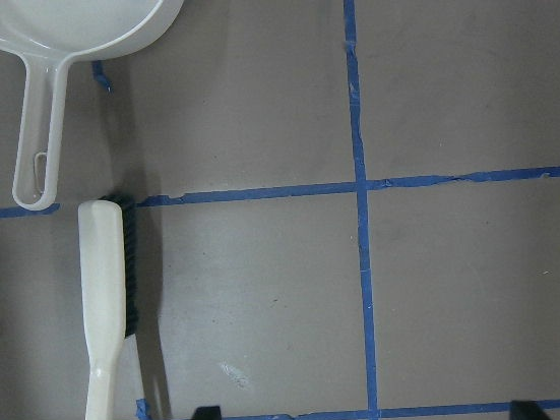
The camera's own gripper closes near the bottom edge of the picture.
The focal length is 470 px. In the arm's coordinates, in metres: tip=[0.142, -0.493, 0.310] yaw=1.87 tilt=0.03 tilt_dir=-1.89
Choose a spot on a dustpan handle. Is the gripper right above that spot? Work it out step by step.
Dustpan handle: pixel (42, 122)
Spot straight below the gripper: (349, 272)
Offset right in the image ≈ -0.253 m
Offset up in the image ≈ 0.144 m
Image right, in the arm's axes = (cos(yaw), sin(yaw)) = (cos(1.87), sin(1.87)) = (-0.295, 0.956)
Image up, in the arm's axes = (-sin(yaw), cos(yaw)) = (-0.956, -0.295)
Move = offset right × image right + offset up × image up = -0.253 × (-0.295, 0.956) + 0.144 × (-0.956, -0.295) = (-0.063, -0.284) m
Goal = tip + move = (0.142, -0.493) + (-0.063, -0.284) = (0.079, -0.777) m
Distance to move = √((-0.063)² + (-0.284)²) = 0.291 m
Lined up (within 0.02 m)? 0.291 ≥ 0.02, so no
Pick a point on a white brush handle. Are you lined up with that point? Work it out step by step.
White brush handle: pixel (100, 218)
Spot straight below the gripper: (349, 272)
Offset right in the image ≈ -0.219 m
Offset up in the image ≈ 0.062 m
Image right, in the arm's axes = (cos(yaw), sin(yaw)) = (cos(1.87), sin(1.87)) = (-0.295, 0.956)
Image up, in the arm's axes = (-sin(yaw), cos(yaw)) = (-0.956, -0.295)
Move = offset right × image right + offset up × image up = -0.219 × (-0.295, 0.956) + 0.062 × (-0.956, -0.295) = (0.005, -0.228) m
Goal = tip + move = (0.142, -0.493) + (0.005, -0.228) = (0.147, -0.721) m
Distance to move = √(0.005² + (-0.228)²) = 0.228 m
Lined up (within 0.02 m)? 0.228 ≥ 0.02, so no
